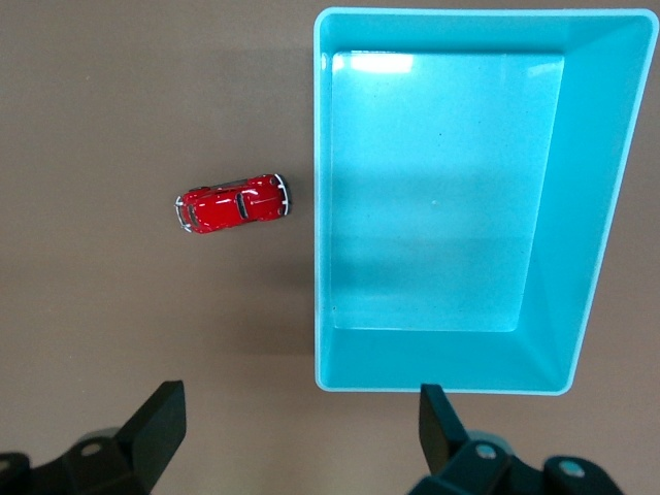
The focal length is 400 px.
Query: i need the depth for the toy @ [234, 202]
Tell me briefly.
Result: 15.0 inches, roughly.
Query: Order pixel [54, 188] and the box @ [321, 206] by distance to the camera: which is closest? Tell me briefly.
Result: the box @ [321, 206]
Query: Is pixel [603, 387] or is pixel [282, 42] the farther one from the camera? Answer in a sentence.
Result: The more distant is pixel [603, 387].
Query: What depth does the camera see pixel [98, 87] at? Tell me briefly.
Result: 15.4 inches from the camera.
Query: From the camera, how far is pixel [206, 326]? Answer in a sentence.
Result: That's 18.5 inches.
